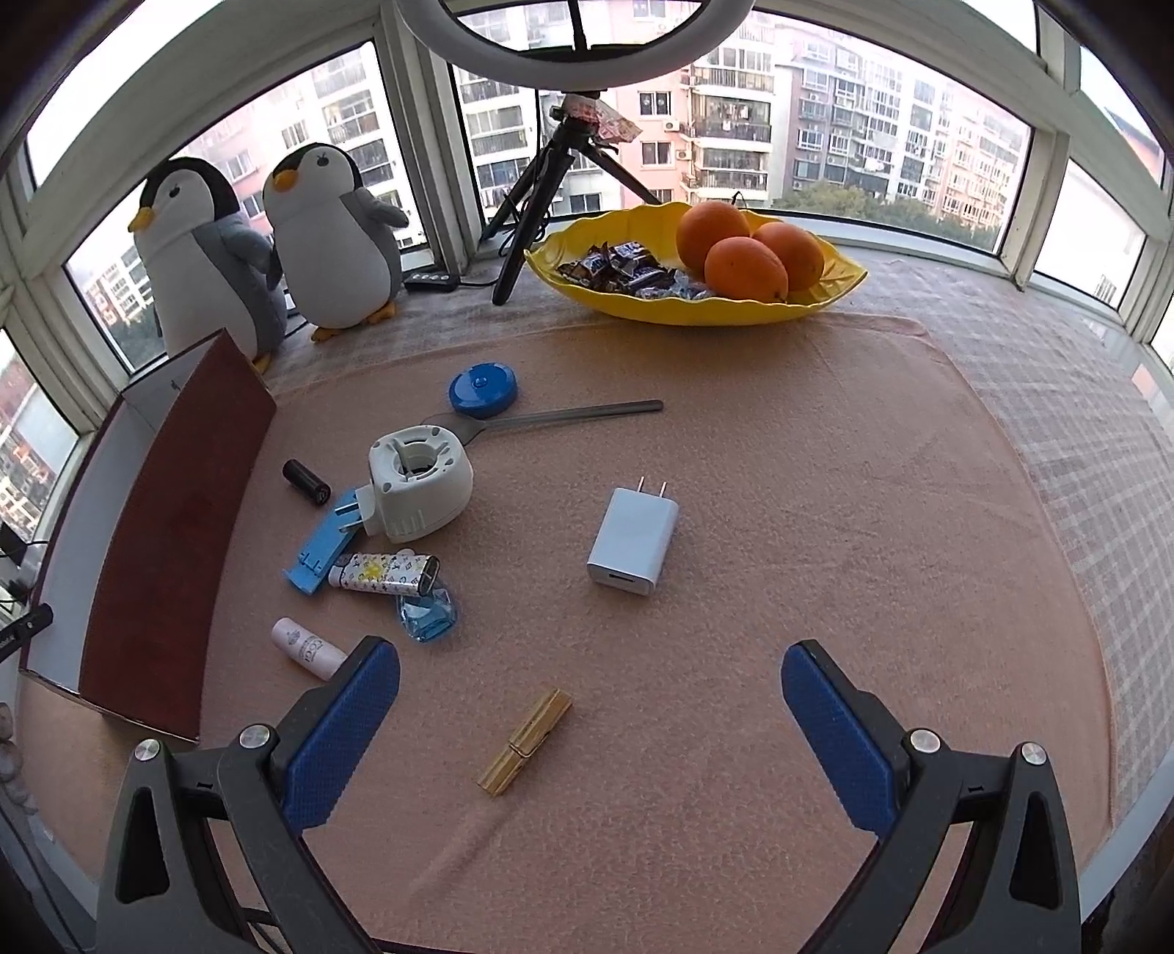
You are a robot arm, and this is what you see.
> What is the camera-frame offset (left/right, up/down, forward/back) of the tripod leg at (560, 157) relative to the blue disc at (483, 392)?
right: 1.9 in / up: 9.2 in / forward: 0.4 in
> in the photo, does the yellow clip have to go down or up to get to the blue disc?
up
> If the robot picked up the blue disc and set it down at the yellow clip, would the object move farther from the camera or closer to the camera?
closer
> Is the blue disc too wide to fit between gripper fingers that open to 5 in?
no
